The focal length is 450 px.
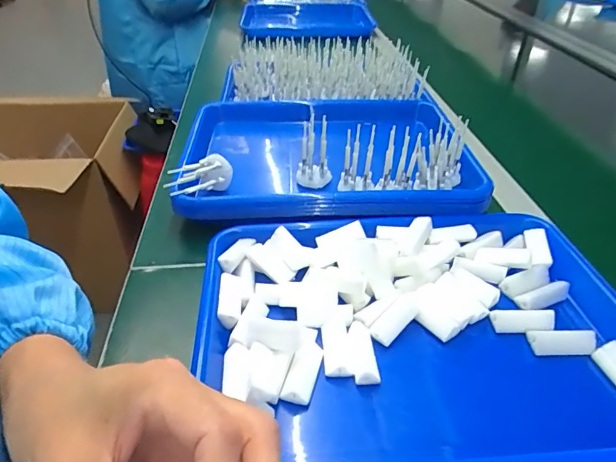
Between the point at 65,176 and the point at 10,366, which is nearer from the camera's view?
the point at 10,366

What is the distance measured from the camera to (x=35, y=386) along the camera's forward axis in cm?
20.8

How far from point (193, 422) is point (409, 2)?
8.184 ft

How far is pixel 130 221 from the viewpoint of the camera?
3.714ft

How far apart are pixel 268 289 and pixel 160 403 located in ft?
0.64

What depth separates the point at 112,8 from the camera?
4.346 feet

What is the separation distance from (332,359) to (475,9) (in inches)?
60.09

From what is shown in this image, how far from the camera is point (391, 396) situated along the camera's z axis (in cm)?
31.3

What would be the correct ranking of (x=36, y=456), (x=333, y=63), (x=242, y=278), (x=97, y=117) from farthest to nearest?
(x=97, y=117) → (x=333, y=63) → (x=242, y=278) → (x=36, y=456)

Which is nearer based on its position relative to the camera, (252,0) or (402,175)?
(402,175)

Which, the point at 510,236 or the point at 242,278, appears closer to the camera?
the point at 242,278

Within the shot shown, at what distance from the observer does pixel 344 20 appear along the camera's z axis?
3.985 ft

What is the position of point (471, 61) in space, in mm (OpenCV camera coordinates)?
(849, -882, 2317)

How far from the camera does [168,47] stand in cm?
136.6

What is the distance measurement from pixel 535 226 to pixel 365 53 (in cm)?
43.5

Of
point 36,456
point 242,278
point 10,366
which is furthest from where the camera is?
point 242,278

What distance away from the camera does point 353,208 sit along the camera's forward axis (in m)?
0.45

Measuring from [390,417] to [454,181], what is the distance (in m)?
0.28

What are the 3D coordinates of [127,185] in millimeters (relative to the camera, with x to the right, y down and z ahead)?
(-467, -117, 1154)

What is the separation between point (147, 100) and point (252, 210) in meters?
1.14

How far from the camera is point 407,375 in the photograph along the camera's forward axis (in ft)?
1.07

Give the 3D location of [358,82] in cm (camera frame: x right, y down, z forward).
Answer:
(8.2, -24.2, 72.4)

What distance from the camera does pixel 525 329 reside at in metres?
0.35
